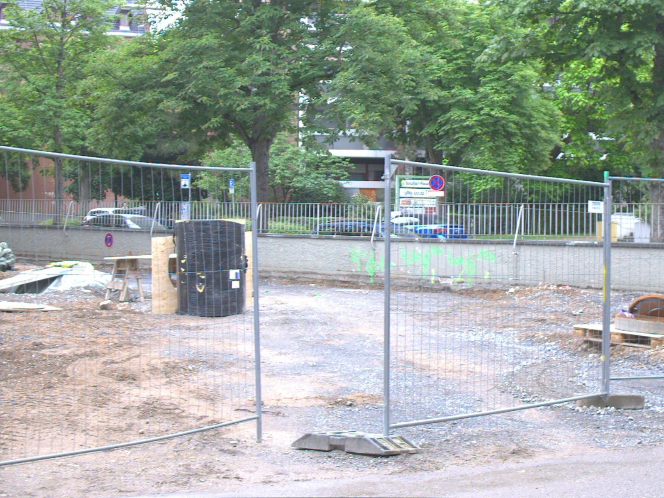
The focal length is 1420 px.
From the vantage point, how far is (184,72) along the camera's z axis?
126 feet

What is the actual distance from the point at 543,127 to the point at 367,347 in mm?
39460

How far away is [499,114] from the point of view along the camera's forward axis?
178 feet

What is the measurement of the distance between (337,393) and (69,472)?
500 centimetres

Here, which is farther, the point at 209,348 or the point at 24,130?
the point at 24,130

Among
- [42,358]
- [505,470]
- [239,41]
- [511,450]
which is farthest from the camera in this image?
[239,41]

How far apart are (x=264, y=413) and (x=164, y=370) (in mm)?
2073

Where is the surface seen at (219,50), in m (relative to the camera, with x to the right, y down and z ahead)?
(-2.95, -5.18, 37.43)

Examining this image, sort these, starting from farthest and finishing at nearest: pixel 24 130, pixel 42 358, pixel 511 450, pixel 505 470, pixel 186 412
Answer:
pixel 24 130, pixel 42 358, pixel 186 412, pixel 511 450, pixel 505 470

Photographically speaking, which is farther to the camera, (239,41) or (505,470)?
(239,41)

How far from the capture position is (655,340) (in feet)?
55.2

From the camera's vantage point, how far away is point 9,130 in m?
45.3

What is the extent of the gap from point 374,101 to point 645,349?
69.6 feet

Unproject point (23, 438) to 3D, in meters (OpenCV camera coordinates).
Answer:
(-2.14, 1.30, 9.83)

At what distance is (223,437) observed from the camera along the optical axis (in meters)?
10.2

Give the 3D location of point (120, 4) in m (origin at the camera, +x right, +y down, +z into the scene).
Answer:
(-7.15, -8.20, 48.00)

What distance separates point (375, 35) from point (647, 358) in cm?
2239

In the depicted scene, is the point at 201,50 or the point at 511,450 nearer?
the point at 511,450

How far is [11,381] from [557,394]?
202 inches

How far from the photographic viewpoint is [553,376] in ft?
48.7

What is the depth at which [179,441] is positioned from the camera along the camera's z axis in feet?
30.3

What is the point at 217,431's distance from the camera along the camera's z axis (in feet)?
34.2

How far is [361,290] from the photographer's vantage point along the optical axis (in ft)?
93.1
